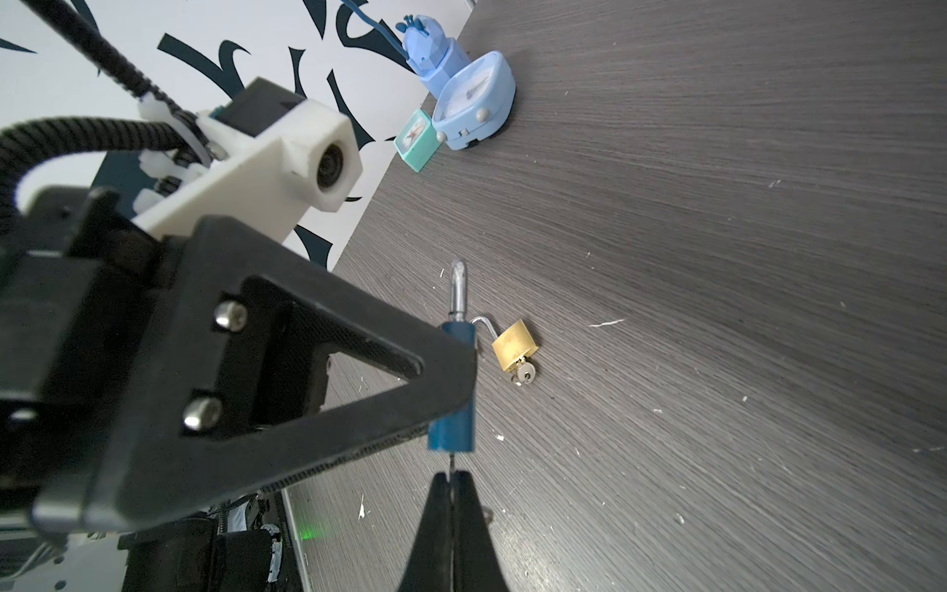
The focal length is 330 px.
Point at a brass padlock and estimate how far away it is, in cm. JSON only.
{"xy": [514, 346], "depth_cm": 27.1}
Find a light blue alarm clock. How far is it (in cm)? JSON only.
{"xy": [475, 101], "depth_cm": 35.5}
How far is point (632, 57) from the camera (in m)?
0.299
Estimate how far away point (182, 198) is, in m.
0.106
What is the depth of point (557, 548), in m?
0.215
